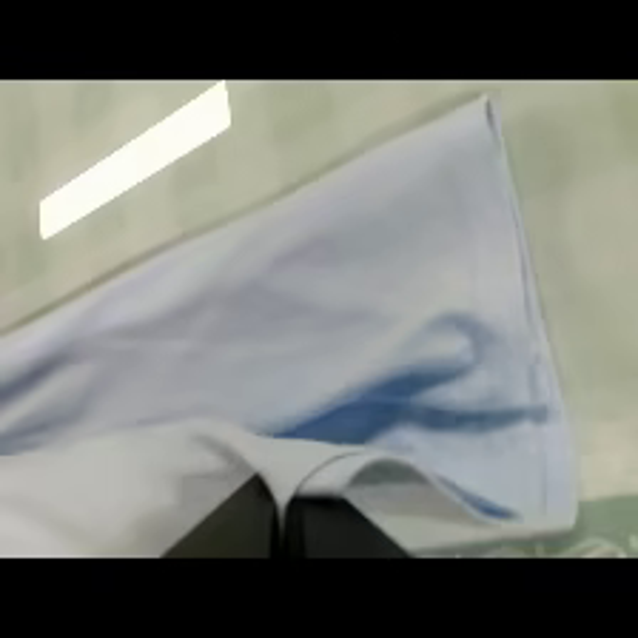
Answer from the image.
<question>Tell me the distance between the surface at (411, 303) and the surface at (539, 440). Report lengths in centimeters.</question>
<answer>8.0 centimeters</answer>
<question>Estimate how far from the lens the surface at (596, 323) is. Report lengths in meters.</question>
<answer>0.258 meters</answer>
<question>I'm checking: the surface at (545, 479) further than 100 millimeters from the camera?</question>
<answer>Yes</answer>
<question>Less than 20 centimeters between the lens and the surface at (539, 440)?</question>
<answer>No</answer>
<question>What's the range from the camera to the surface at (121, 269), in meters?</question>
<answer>0.420 meters</answer>
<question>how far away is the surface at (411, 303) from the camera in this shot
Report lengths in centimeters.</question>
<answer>29.7 centimeters</answer>
